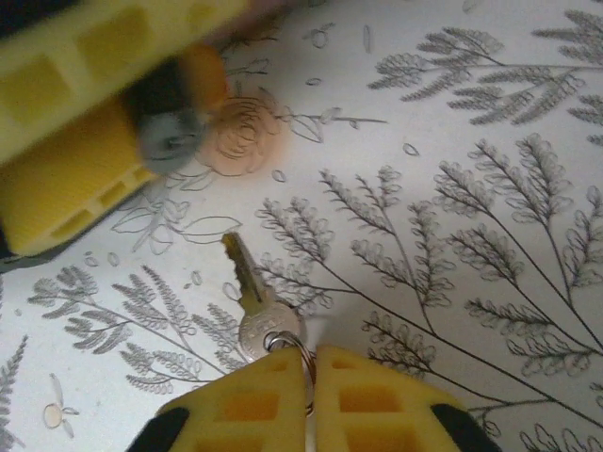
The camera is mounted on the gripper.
depth to the small dark padlock at (170, 127)	2.7 inches
straight-line distance the key at (252, 299) to the small dark padlock at (170, 127)	2.2 inches
the key at (252, 299) observed depth	4.1 inches
d_depth(the spot at (97, 356), the spot at (545, 393))	1.7 inches
